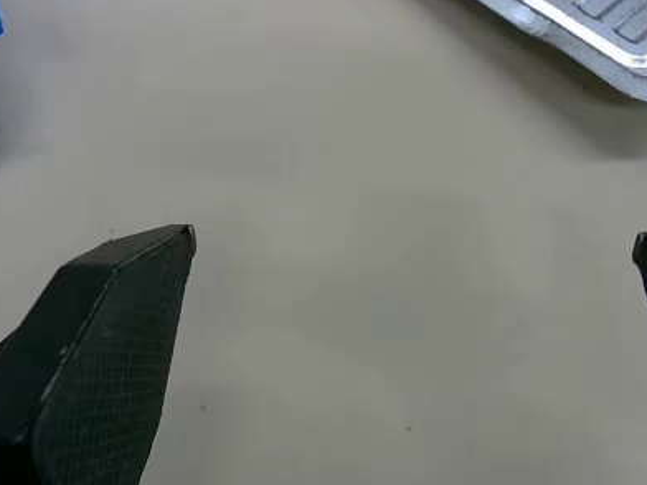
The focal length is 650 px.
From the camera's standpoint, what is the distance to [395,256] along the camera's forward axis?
0.139 m

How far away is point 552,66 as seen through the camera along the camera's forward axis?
6.24 inches

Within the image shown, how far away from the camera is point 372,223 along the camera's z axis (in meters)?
0.143

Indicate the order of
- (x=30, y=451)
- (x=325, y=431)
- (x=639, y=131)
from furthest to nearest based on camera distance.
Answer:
(x=639, y=131) > (x=325, y=431) > (x=30, y=451)

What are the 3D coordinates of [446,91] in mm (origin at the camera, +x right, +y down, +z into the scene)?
(30, -38, 158)

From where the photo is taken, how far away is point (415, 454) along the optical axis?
0.392 ft

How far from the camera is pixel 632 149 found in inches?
5.79

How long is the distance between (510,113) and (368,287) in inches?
2.27

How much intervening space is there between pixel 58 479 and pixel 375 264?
8.5 centimetres

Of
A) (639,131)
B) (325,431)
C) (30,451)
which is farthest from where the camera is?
(639,131)

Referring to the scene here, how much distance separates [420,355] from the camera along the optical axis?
0.421 ft

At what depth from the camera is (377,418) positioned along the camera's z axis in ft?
0.405

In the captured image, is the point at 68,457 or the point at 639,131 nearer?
the point at 68,457

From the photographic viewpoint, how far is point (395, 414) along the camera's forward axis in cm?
12.3

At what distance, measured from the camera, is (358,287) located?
0.135 m

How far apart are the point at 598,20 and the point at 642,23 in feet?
0.037

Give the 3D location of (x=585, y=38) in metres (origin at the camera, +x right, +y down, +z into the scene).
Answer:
(0.066, -0.052, 0.157)

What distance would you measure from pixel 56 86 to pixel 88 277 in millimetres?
106

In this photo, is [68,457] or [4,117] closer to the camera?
[68,457]

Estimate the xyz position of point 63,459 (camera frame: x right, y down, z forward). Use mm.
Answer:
(-24, 20, 63)

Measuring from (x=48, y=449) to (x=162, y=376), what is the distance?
28mm

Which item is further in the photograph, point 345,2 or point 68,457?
point 345,2

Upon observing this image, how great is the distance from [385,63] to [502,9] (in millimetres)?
35
